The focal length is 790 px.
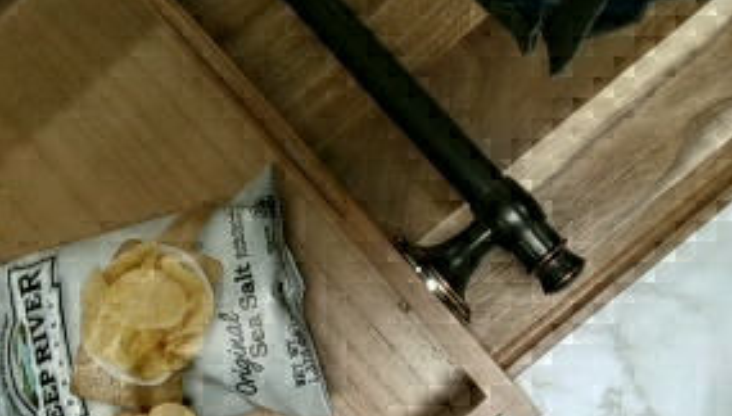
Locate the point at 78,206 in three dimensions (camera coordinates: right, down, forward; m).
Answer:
(-0.161, -0.001, 0.450)

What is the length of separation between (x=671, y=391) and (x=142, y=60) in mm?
349

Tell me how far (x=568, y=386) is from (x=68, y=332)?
0.267m

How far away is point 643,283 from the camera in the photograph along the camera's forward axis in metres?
0.439

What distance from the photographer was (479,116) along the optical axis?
0.441 m

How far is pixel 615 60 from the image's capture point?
1.425 feet

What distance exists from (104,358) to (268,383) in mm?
83

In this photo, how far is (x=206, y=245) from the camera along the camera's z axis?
1.298ft

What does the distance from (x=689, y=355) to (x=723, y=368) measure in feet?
0.061

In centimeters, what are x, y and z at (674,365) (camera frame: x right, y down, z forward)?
(16.9, 8.7, 43.4)

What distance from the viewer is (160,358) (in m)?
0.389

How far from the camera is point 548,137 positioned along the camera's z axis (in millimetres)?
435

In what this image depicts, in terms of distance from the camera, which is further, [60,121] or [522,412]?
[60,121]

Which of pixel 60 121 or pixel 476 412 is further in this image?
pixel 60 121

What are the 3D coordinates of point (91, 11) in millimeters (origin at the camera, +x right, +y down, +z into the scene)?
(-159, -114, 462)

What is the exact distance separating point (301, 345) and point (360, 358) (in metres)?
0.048

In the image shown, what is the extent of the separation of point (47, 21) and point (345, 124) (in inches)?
7.21

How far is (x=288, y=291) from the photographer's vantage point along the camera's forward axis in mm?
400

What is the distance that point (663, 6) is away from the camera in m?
0.433

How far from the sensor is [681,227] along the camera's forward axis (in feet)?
1.388
